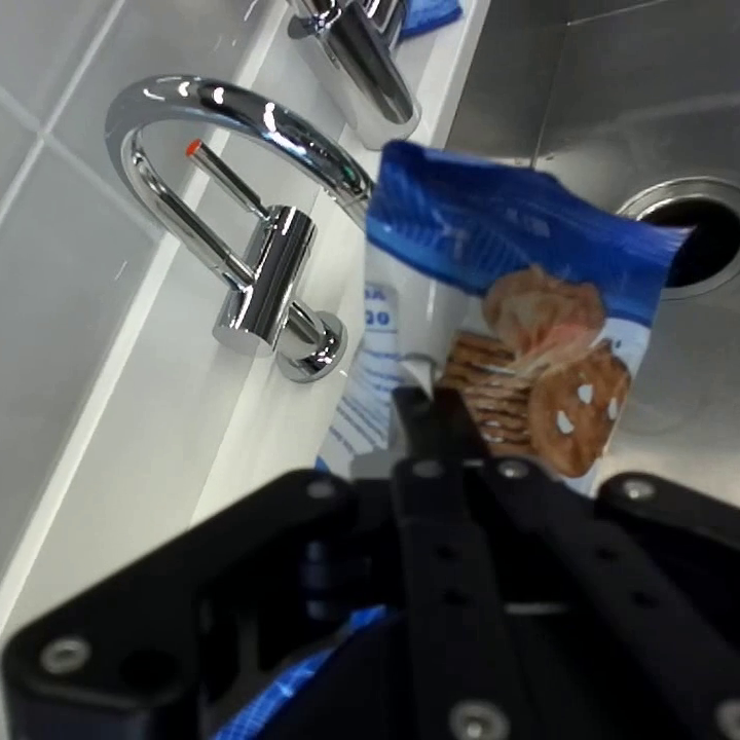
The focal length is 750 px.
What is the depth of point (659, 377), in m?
0.57
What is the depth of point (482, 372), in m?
0.17
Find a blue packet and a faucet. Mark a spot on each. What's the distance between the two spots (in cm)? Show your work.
Blue packet: at (516, 279), depth ≈ 16.4 cm
Faucet: at (269, 322), depth ≈ 46.3 cm
Gap in the image plane ≈ 6.1 cm
Depth gap = 46.3 - 16.4 = 29.9 cm
Total distance = sqrt(gap in the image plane^2 + depth gap^2) = sqrt(6.1^2 + 29.9^2) = 30.5 cm
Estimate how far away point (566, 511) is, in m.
0.12
